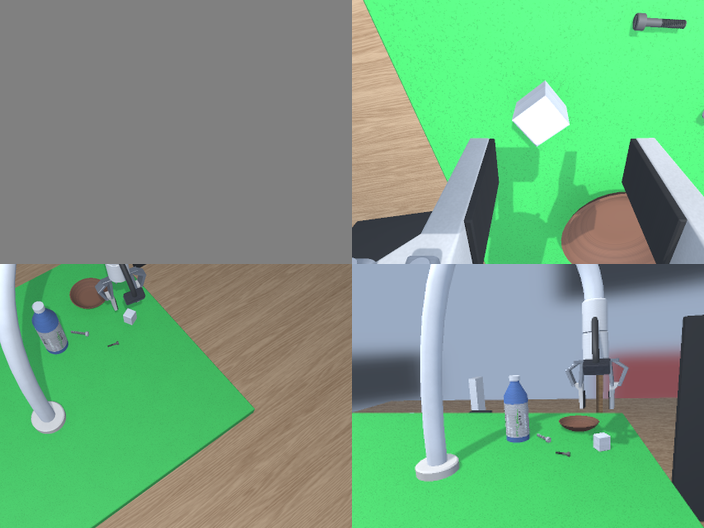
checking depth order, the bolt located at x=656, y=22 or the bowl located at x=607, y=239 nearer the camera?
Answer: the bolt
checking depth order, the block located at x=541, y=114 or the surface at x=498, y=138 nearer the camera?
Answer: the block located at x=541, y=114
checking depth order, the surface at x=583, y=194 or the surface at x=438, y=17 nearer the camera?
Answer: the surface at x=438, y=17
